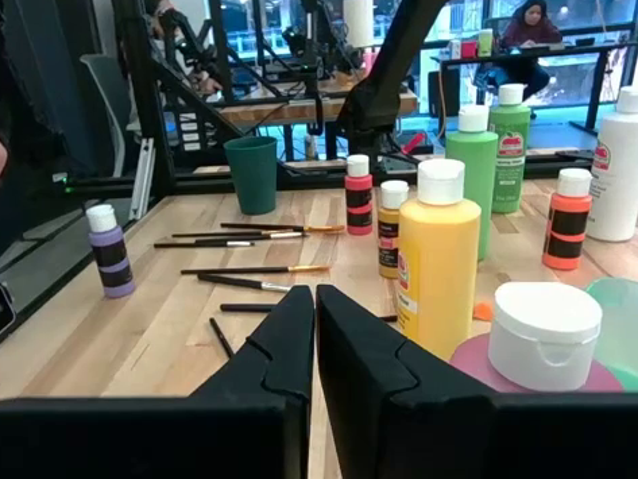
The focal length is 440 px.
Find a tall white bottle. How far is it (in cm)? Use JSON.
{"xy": [630, 126], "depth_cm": 44.0}
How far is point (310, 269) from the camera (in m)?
0.498
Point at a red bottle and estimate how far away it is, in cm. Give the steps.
Location: (358, 180)
Edge pixels: (358, 155), (358, 234)
Apparent span = 234 − 155 = 79 px
Real span ≈ 10.1 cm
Depth = focal length × real span / apparent span = 440 × 10.1 / 79 = 56.3 cm
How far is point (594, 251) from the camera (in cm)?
47.5
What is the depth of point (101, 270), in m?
0.470
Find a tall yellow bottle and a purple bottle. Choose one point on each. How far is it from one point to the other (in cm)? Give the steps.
Tall yellow bottle: at (439, 217), depth ≈ 25.9 cm
Purple bottle: at (107, 234), depth ≈ 45.7 cm
Gap across the image ≈ 27.4 cm
Depth gap = 45.7 − 25.9 = 19.8 cm
Straight-line distance = √(gap across the image² + depth gap²) = √(27.4² + 19.8²) = 33.8 cm
